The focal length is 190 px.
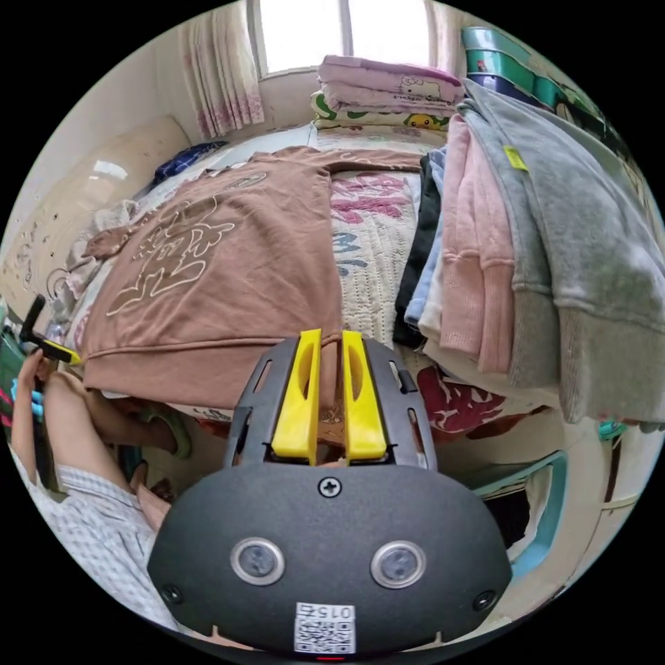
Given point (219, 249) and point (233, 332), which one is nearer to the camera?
point (233, 332)

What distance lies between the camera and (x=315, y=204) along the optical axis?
40.4 cm

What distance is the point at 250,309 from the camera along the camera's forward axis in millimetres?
280

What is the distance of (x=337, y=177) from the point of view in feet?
1.66

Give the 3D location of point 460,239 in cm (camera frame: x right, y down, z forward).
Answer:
(14.9, -11.5, 18.0)

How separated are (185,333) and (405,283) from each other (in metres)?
0.36

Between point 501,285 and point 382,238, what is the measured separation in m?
0.27

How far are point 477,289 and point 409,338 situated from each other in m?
0.12

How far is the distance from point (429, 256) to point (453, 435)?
346 millimetres

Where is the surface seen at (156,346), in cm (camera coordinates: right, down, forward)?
(-30.9, 1.2, 26.4)

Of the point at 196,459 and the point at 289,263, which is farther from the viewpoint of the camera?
the point at 196,459

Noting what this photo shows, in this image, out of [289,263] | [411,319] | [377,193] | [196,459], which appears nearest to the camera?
[411,319]

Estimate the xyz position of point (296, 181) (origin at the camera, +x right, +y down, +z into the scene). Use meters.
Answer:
(-0.101, -0.457, 0.457)

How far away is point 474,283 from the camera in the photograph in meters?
0.17

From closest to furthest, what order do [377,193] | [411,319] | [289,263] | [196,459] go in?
[411,319]
[289,263]
[377,193]
[196,459]

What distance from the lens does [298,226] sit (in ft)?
1.18

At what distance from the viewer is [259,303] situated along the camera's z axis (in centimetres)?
28.4

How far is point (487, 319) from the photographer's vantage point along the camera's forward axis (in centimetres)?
15.7

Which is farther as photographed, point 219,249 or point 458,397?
point 219,249

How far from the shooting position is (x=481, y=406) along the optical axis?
25.2 centimetres

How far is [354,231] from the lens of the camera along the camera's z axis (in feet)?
1.28

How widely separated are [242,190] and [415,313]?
2.079 ft

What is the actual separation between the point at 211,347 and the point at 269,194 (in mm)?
447
